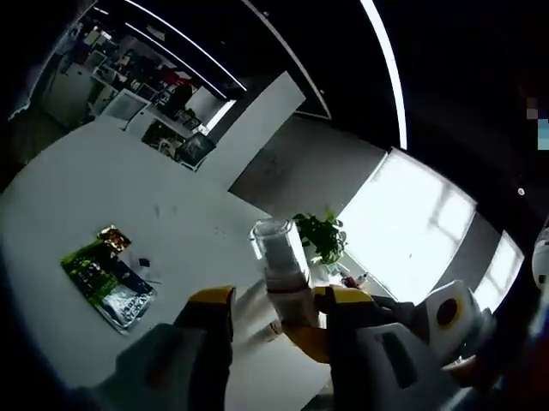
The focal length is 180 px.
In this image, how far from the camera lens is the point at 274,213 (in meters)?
3.243

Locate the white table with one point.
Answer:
[86, 197]

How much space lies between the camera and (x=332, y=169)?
9.671 feet

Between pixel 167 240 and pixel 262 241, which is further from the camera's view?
pixel 167 240

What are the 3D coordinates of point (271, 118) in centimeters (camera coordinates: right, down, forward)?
(-10.9, -150.4, 287.8)

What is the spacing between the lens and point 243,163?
3100 millimetres

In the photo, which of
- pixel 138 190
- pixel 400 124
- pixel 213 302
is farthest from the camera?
pixel 400 124

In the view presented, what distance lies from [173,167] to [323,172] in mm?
2597

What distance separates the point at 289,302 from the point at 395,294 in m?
2.487

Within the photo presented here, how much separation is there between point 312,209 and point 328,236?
1872 millimetres

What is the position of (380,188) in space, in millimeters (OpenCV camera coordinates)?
(1546, -251, 2410)

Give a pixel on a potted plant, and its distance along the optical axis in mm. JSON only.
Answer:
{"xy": [322, 235], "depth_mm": 1037}

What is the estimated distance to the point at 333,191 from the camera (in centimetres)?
279.9

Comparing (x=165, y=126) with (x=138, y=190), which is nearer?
(x=138, y=190)

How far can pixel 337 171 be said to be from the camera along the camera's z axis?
288.4cm

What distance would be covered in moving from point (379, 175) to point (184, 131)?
306.3 centimetres

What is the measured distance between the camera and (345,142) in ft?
9.827

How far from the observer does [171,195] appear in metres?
0.583

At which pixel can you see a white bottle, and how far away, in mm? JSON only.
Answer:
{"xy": [290, 301], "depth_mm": 105}

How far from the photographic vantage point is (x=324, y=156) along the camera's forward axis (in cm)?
313.0
